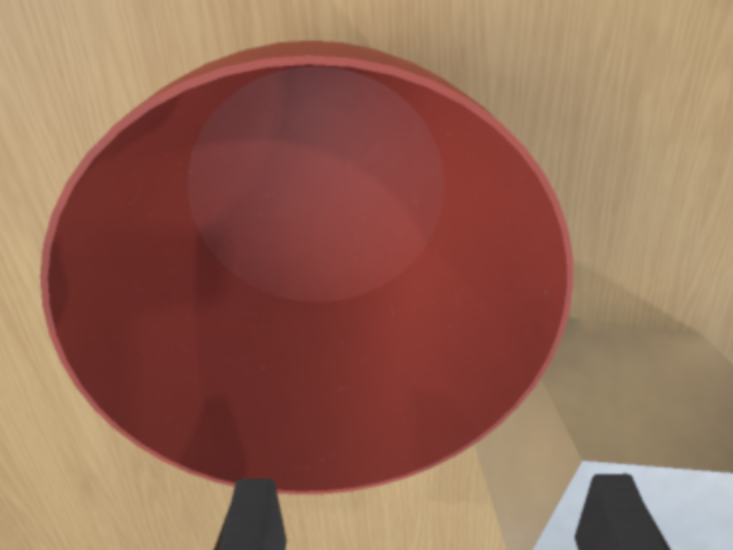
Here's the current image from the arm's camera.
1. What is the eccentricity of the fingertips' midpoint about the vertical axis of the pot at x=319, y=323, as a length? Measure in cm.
2.9
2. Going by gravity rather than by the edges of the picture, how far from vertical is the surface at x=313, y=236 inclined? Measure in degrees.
90
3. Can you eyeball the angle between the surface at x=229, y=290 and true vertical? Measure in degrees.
23
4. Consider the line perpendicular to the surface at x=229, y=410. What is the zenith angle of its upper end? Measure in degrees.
83
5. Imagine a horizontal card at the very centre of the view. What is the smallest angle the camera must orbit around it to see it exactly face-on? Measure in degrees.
33
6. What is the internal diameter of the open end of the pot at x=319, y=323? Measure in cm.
14.9
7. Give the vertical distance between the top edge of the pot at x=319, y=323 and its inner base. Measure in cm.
9.1
